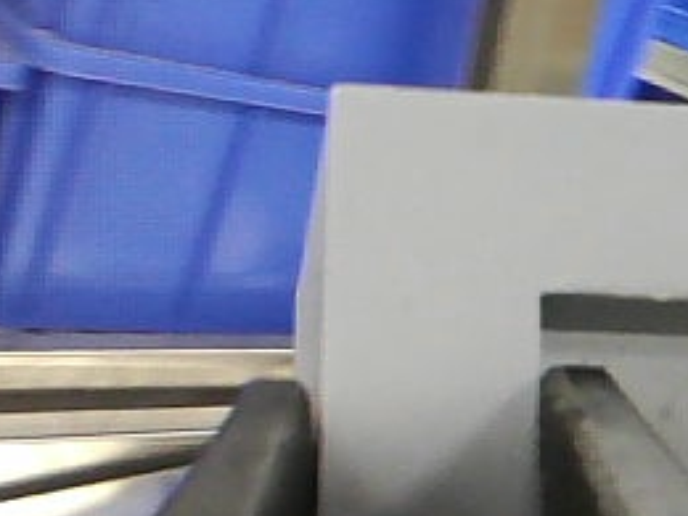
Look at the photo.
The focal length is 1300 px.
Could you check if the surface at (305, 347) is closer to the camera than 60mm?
nope
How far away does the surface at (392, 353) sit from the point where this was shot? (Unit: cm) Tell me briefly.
The camera is separated from the surface at (392, 353) by 12.1cm.
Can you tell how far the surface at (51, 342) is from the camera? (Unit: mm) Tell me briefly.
From the lens, the surface at (51, 342) is about 748mm away.
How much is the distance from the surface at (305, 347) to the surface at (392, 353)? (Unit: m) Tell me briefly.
A string stretched from the surface at (305, 347) to the surface at (392, 353) would measure 0.020m.
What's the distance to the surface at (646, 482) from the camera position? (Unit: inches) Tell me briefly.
Measured from the camera, the surface at (646, 482) is 3.9in away.
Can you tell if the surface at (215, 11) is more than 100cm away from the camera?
nope
